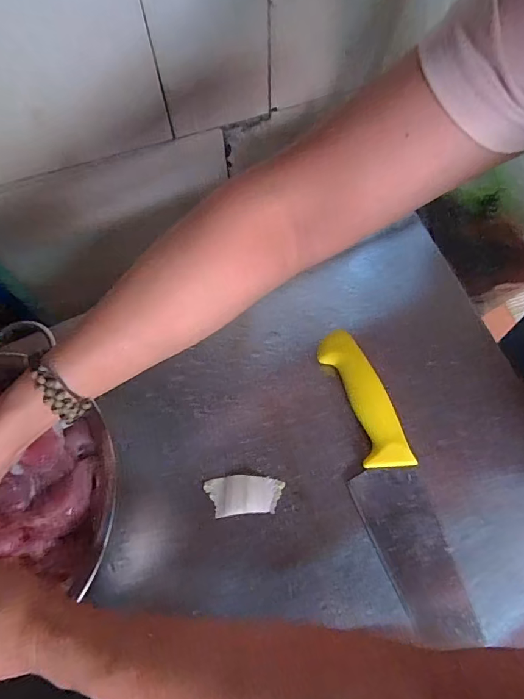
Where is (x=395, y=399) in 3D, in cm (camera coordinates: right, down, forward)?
(12.0, 4.5, 38.6)

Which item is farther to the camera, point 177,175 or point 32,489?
point 177,175

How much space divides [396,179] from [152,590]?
360 mm

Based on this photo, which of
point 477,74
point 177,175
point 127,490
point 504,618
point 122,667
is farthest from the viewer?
point 177,175

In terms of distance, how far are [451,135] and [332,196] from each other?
0.203ft

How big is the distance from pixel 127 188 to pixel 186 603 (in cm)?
51.6

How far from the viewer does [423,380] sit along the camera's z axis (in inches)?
15.31

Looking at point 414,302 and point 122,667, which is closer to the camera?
point 122,667

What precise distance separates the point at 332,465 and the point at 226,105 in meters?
0.453

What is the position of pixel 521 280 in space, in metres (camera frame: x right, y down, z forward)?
(0.403, -0.107, 0.665)

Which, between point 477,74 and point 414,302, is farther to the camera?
point 414,302

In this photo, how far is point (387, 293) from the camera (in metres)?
0.417

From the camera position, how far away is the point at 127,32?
0.429 m

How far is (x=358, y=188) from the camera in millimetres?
226

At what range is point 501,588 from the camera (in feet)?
1.073

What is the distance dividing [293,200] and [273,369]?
20.2 cm

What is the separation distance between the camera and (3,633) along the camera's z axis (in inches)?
8.84

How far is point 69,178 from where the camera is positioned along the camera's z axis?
1.819 feet

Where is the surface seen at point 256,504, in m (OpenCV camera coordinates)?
(-0.005, 0.133, 0.369)

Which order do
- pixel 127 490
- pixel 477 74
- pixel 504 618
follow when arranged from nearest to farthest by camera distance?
pixel 477 74 < pixel 504 618 < pixel 127 490

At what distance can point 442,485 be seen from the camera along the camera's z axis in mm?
355

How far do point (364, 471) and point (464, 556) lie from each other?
9.7cm

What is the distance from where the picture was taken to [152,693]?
20.3 centimetres
